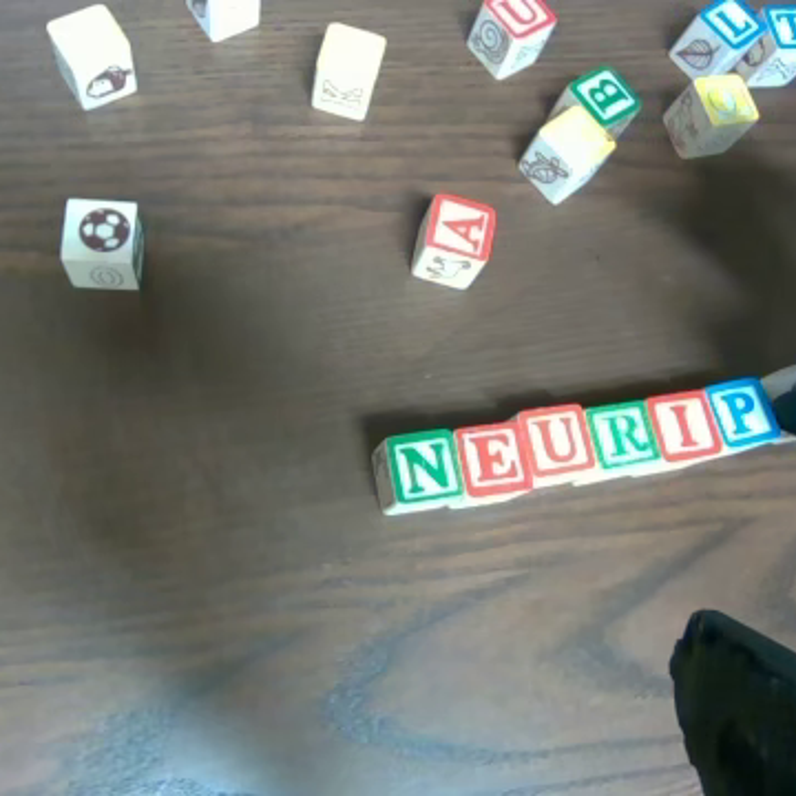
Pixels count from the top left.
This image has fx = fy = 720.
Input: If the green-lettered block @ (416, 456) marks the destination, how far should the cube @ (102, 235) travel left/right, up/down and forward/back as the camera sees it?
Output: 133mm to the right, then 94mm down, then 11mm back.
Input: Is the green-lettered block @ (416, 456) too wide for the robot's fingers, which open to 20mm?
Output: Yes.
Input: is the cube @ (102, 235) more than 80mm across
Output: No.
